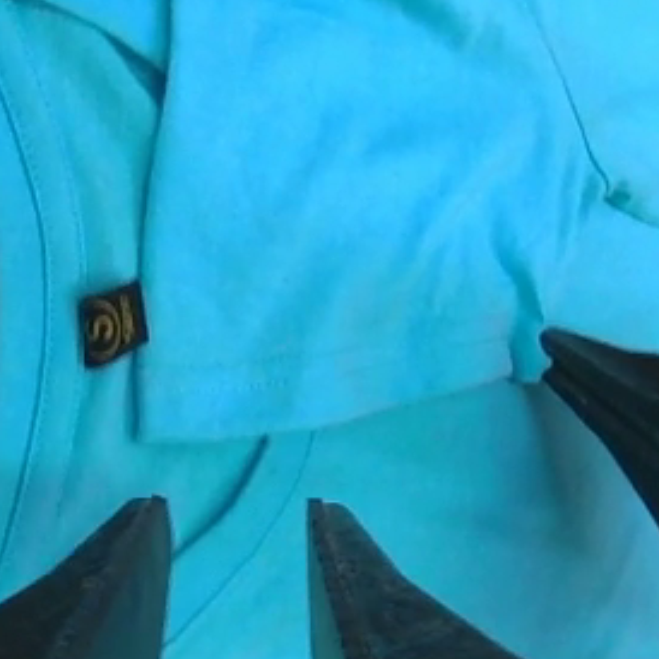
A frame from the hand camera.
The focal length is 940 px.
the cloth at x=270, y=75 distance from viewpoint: 23.5 centimetres
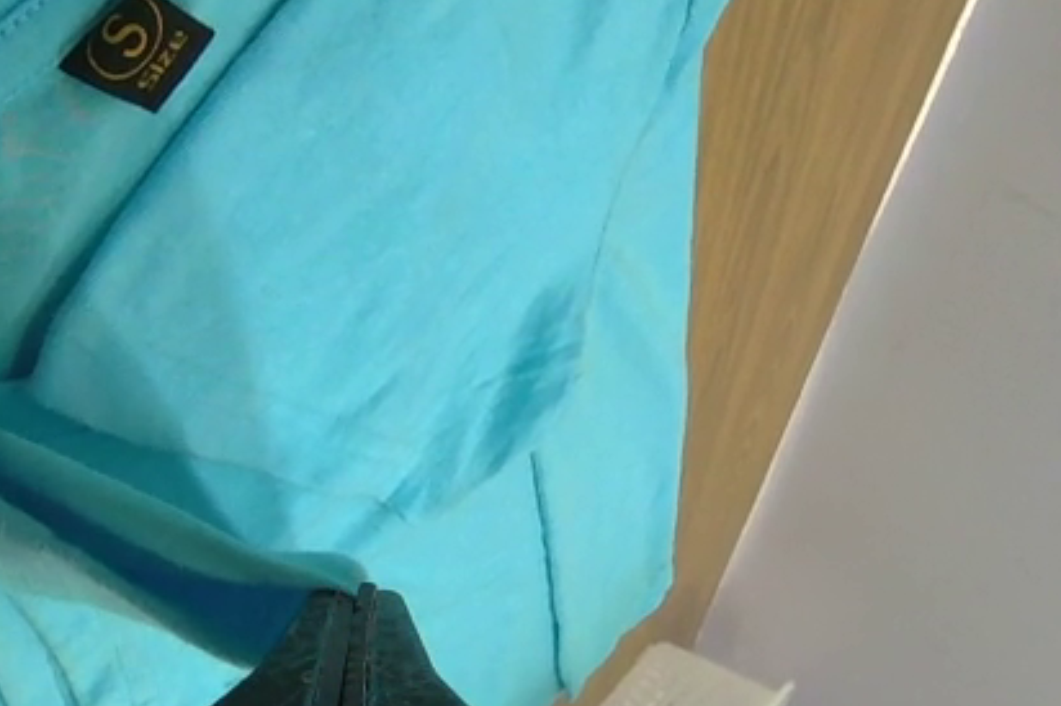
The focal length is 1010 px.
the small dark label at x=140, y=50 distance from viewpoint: 14.8 centimetres
